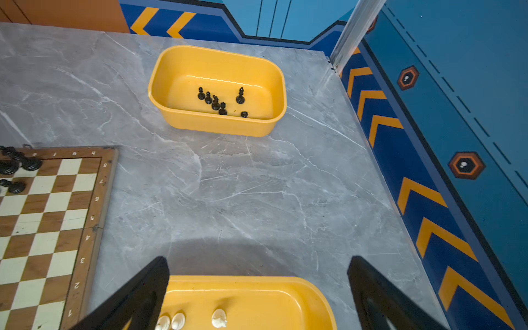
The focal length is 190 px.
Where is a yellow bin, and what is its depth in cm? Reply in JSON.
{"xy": [189, 68], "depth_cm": 40.3}
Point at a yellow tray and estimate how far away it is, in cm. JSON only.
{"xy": [263, 303], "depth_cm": 26.0}
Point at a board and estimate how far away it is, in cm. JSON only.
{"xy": [52, 218], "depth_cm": 24.8}
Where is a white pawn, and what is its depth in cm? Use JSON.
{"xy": [178, 320], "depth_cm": 23.1}
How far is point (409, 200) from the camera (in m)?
0.401
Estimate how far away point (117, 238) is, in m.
0.264
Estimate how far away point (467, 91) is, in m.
0.309
